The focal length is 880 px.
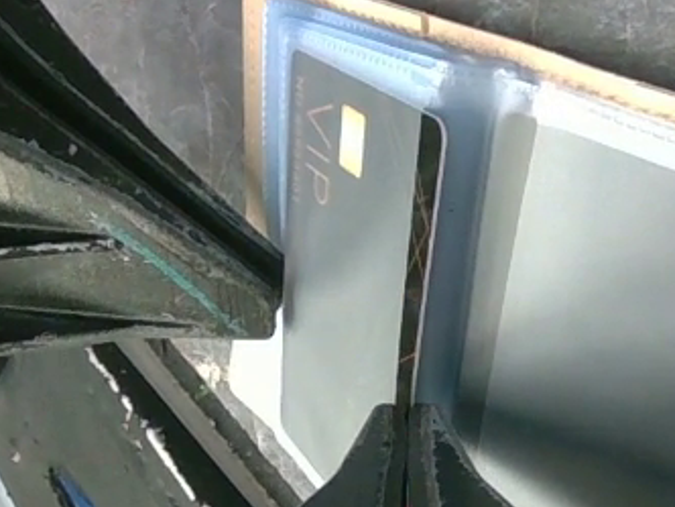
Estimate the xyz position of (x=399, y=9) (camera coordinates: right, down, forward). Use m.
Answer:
(0.012, -0.044, 0.163)

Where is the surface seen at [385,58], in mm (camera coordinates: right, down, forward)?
(9, -34, 155)

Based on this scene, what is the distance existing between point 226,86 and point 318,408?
0.083 meters

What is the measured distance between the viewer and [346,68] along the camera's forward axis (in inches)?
6.46

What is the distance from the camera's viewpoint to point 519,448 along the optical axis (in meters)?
0.141

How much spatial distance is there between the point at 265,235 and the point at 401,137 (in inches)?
2.52

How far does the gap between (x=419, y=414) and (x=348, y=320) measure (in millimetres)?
42

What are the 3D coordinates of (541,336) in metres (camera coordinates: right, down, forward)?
(0.032, 0.013, 0.135)

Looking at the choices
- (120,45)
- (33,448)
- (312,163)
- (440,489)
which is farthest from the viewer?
(33,448)

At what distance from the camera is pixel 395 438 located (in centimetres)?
12.1

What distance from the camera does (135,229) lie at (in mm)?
172

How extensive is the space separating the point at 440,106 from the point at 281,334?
0.251ft

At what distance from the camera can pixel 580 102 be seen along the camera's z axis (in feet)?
0.415

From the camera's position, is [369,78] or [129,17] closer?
[369,78]

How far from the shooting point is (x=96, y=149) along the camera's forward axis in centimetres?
17.4

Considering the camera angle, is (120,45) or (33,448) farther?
(33,448)

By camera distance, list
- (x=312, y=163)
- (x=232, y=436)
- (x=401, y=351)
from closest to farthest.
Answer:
(x=401, y=351), (x=312, y=163), (x=232, y=436)

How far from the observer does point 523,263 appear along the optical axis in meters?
0.138

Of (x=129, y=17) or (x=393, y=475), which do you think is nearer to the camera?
(x=393, y=475)

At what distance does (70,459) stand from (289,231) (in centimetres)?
18.4

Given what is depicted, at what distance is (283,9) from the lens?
182mm

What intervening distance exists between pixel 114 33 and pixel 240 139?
76mm

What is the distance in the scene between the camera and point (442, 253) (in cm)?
14.8
